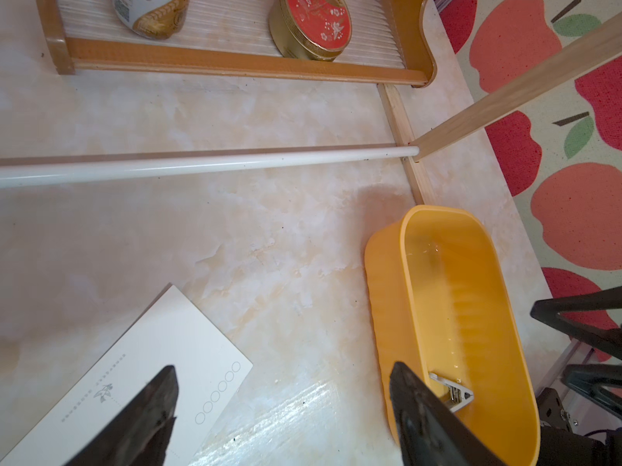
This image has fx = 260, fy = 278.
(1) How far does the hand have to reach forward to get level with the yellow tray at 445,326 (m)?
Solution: about 0.184 meters
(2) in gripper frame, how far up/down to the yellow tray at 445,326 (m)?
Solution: down 0.168 meters
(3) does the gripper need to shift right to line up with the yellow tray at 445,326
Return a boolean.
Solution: true
